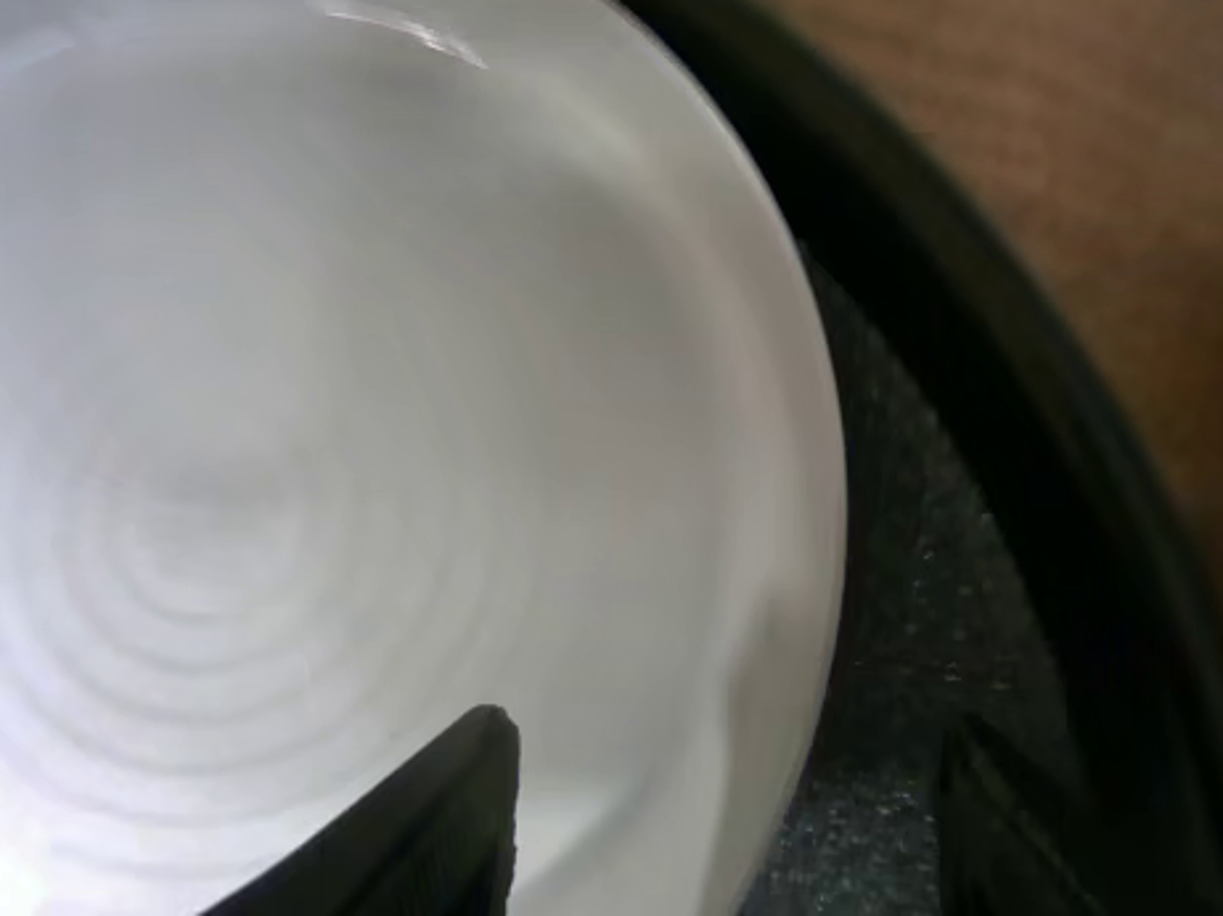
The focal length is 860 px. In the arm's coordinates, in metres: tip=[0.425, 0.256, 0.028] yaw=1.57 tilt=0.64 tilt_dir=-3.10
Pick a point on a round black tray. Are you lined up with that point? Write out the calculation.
Round black tray: at (890, 229)
Where the gripper would land if lowered vertically: (725, 723)
Offset right in the picture ≈ 0.023 m
Offset up in the picture ≈ 0.068 m
Picture right, in the arm's axes = (cos(yaw), sin(yaw)) = (cos(1.57), sin(1.57)) = (0.001, 1.000)
Picture up, in the arm's axes = (-sin(yaw), cos(yaw)) = (-1.000, 0.001)
Move = offset right × picture right + offset up × picture up = 0.023 × (0.001, 1.000) + 0.068 × (-1.000, 0.001) = (-0.068, 0.023) m
New position = tip + move = (0.425, 0.256) + (-0.068, 0.023) = (0.357, 0.279) m
Length of the move = √((-0.068)² + 0.023²) = 0.072 m
Lined up (within 0.02 m)? 0.072 ≥ 0.02, so no
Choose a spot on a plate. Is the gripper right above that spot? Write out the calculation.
Plate: at (361, 411)
Where the gripper would land if lowered vertically: (725, 723)
Offset right in the picture ≈ -0.057 m
Offset up in the picture ≈ 0.046 m
Picture right, in the arm's axes = (cos(yaw), sin(yaw)) = (cos(1.57), sin(1.57)) = (0.001, 1.000)
Picture up, in the arm's axes = (-sin(yaw), cos(yaw)) = (-1.000, 0.001)
Move = offset right × picture right + offset up × picture up = -0.057 × (0.001, 1.000) + 0.046 × (-1.000, 0.001) = (-0.046, -0.057) m
New position = tip + move = (0.425, 0.256) + (-0.046, -0.057) = (0.379, 0.199) m
Length of the move = √((-0.046)² + (-0.057)²) = 0.073 m
Lined up (within 0.02 m)? 0.073 ≥ 0.02, so no
